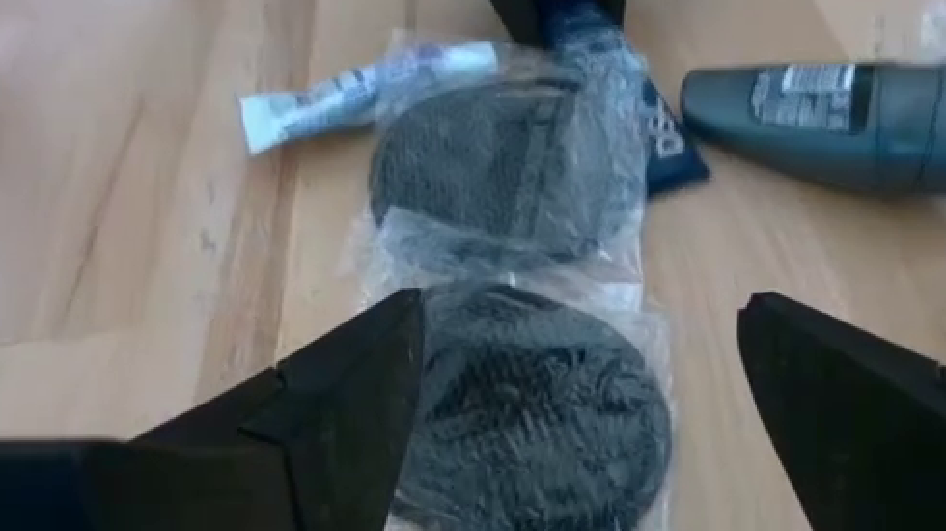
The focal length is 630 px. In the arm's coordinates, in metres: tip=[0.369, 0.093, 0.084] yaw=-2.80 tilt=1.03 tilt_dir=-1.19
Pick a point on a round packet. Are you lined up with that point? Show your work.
Round packet: pixel (526, 406)
Spot straight below the gripper: (576, 455)
Error right in the image: about -0.013 m
Error up in the image: about 0.013 m
Image right, in the arm's axes = (cos(yaw), sin(yaw)) = (cos(-2.80), sin(-2.80)) = (-0.942, -0.335)
Image up, in the arm's axes = (-sin(yaw), cos(yaw)) = (0.335, -0.942)
Move = error right * image right + error up * image up = -0.013 * (-0.942, -0.335) + 0.013 * (0.335, -0.942) = (0.017, -0.008) m
Target = tip + move = (0.369, 0.093) + (0.017, -0.008) = (0.386, 0.085) m
Distance to move = sqrt(0.017^2 + (-0.008)^2) = 0.019 m
Lined up (within 0.02 m)? 0.019 < 0.02, so yes
